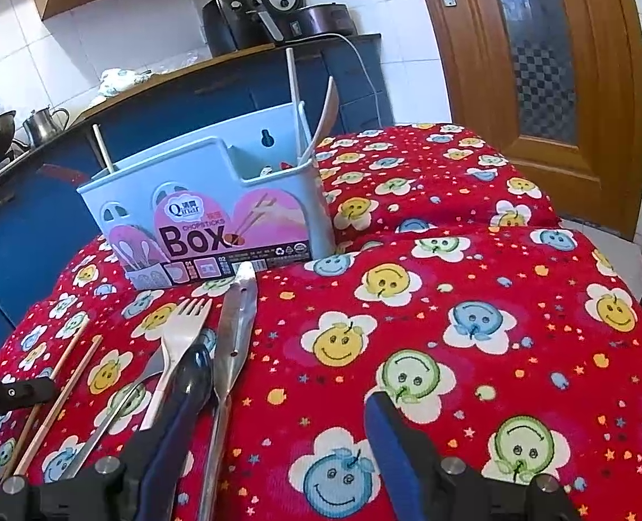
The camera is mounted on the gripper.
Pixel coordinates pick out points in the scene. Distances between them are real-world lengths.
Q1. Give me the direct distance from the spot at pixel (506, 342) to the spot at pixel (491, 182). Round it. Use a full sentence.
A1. Taking depth into account, the spot at pixel (506, 342) and the spot at pixel (491, 182) are 19 cm apart.

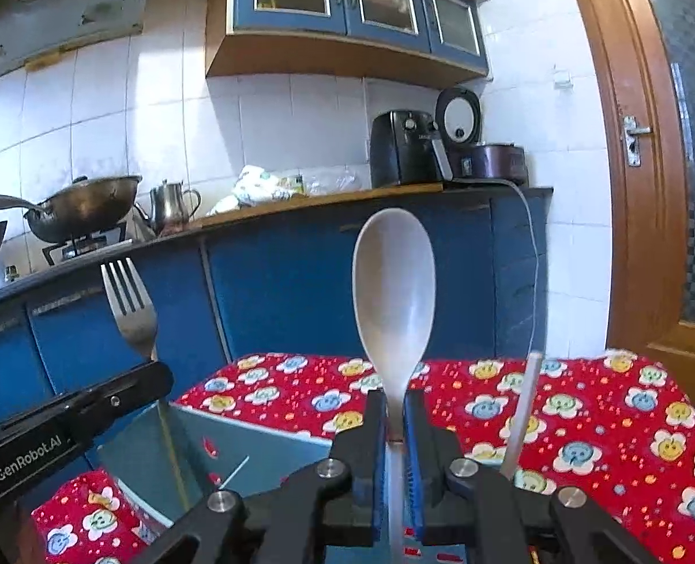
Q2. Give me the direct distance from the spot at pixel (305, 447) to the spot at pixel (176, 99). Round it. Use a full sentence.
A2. Taking depth into account, the spot at pixel (305, 447) and the spot at pixel (176, 99) are 120 cm apart.

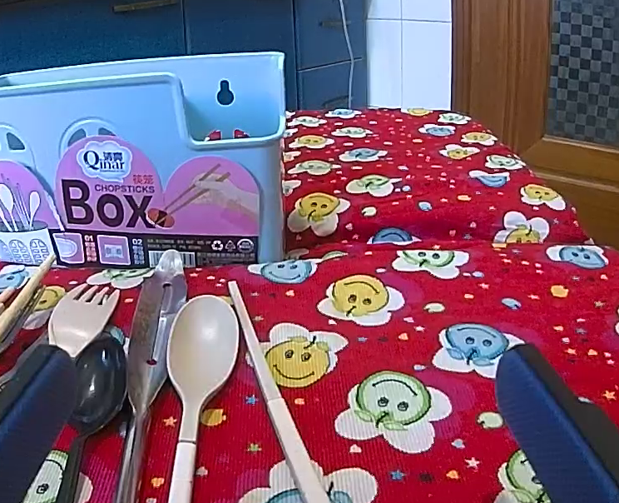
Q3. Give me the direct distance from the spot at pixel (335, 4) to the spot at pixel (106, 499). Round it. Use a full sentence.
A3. Taking depth into account, the spot at pixel (335, 4) and the spot at pixel (106, 499) are 144 cm apart.

